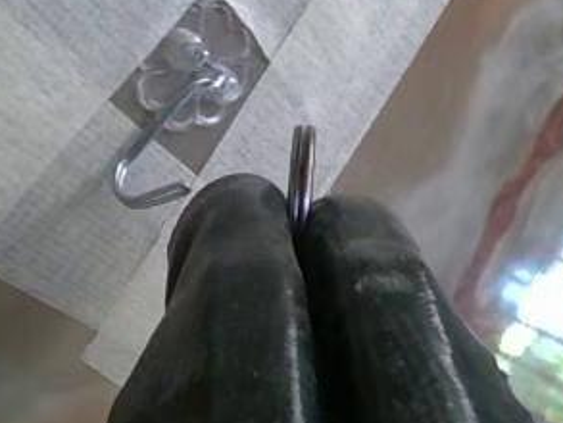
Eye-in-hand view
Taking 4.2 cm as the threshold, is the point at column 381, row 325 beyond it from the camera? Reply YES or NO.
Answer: YES.
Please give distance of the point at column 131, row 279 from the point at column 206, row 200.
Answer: 3.1 cm.
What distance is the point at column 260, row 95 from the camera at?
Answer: 13.3 cm.
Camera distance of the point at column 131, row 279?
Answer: 13.2 cm.
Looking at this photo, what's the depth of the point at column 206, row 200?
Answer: 10.9 cm.
